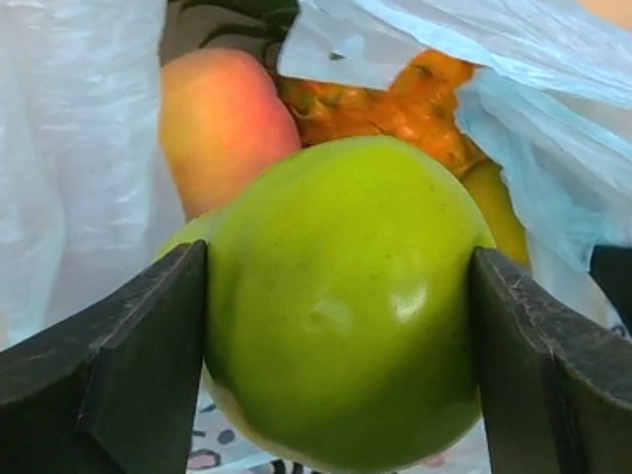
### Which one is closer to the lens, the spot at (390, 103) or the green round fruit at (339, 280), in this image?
green round fruit

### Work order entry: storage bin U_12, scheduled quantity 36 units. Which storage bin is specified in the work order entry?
Storage bin U_12

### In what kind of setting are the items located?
The items are in or among pale, translucent plastic bags.

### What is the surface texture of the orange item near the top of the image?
Bumpy and uneven

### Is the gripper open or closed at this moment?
The gripper's fingers are partly open, with an object held between them.

